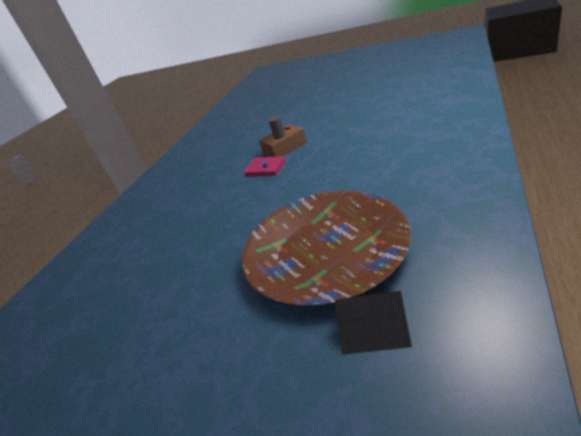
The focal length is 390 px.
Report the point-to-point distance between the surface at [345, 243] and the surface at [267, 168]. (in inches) 11 in
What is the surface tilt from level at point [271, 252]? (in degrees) 21 degrees
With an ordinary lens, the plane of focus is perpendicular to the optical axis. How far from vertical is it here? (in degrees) 34 degrees
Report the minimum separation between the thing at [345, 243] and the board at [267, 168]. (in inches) 6 in
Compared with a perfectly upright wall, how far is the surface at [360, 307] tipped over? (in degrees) 55 degrees
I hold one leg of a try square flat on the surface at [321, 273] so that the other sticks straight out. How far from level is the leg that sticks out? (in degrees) 90 degrees
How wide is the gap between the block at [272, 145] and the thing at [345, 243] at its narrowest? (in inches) 8 in
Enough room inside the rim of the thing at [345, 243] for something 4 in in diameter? Yes
